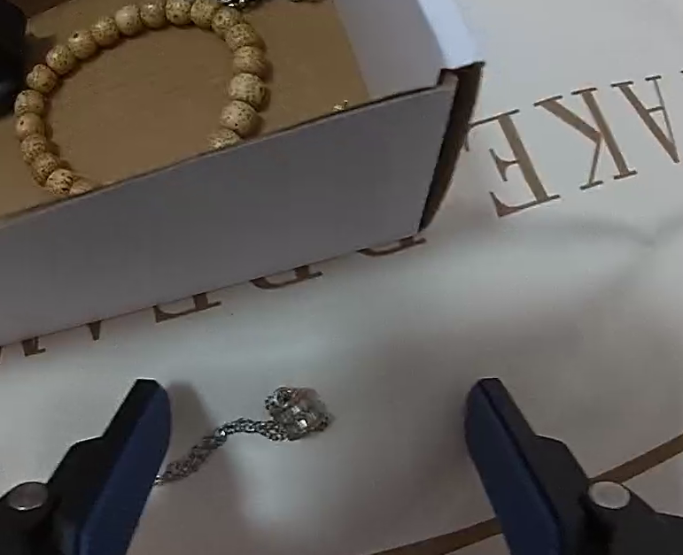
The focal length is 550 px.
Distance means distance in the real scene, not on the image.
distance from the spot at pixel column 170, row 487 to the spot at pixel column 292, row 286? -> approx 6.0 cm
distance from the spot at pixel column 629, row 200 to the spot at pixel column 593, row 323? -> approx 3.6 cm
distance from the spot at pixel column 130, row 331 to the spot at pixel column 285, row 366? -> approx 4.1 cm
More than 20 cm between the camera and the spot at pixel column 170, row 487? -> no
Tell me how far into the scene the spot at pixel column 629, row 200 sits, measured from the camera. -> Depth: 13.2 cm.
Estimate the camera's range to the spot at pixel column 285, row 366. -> Roughly 12.9 cm.
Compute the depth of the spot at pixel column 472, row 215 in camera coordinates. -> Somewhere near 13.4 cm.
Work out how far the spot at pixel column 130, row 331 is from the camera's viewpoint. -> 13.2 cm or so.
